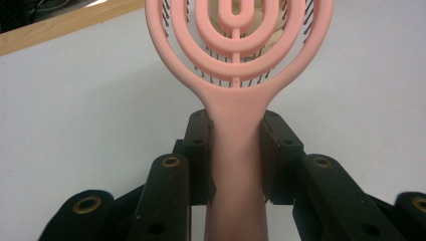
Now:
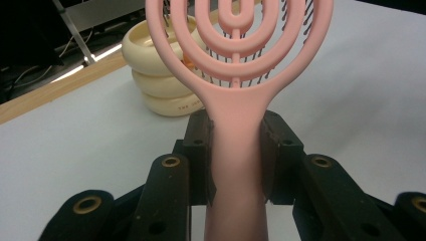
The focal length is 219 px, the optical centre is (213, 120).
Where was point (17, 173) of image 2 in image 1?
[77, 91]
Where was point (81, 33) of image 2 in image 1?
out of view
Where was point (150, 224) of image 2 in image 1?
on the gripper
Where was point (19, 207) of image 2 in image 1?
[84, 125]
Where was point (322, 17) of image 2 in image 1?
moved
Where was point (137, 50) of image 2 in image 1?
out of view
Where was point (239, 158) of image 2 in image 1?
moved
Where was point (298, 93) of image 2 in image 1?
[385, 52]
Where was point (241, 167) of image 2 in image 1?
moved
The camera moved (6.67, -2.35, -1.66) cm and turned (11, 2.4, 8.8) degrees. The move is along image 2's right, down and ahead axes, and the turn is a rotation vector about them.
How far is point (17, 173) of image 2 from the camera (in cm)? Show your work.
Match in image 1: (77, 91)
Lens distortion: small
Corrected for the turn = (77, 91) rotated by (-11, -2.4, -8.8) degrees = (64, 155)
Disparity in x = 64 - 17 = 47 px
Pixels from centre = 64 - 213 = -149 px
Depth = (focal length * move right - pixels from centre * move ahead) / disparity = (219 * 6.67 - (-149) * (-1.66)) / 47 = (1460.73 - 247.34) / 47 = 1213.39 / 47 = 25.8 cm
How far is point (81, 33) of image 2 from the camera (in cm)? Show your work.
Match in image 1: out of view, so can't triangulate
Depth by eye ~ 151.6 cm
